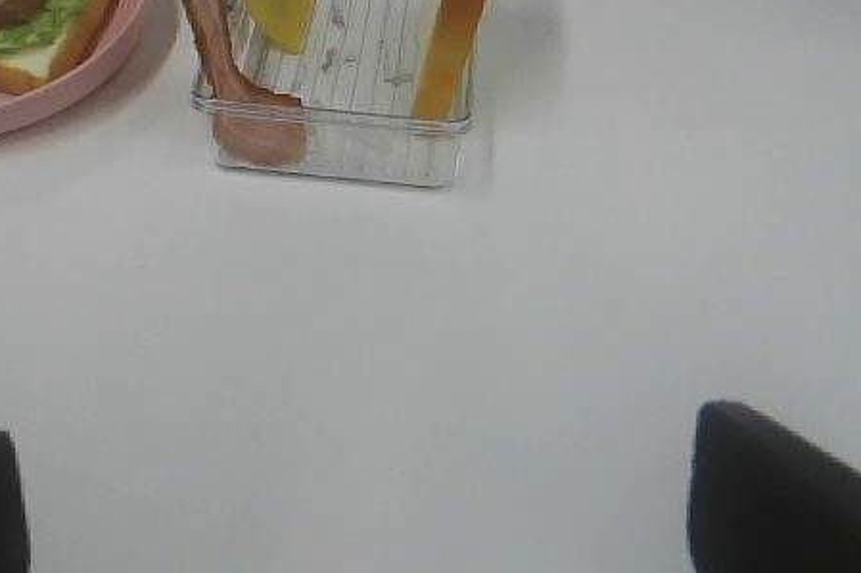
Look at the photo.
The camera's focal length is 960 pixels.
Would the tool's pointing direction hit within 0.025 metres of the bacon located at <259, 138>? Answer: No.
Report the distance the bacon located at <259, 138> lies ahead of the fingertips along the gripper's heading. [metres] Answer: 0.348
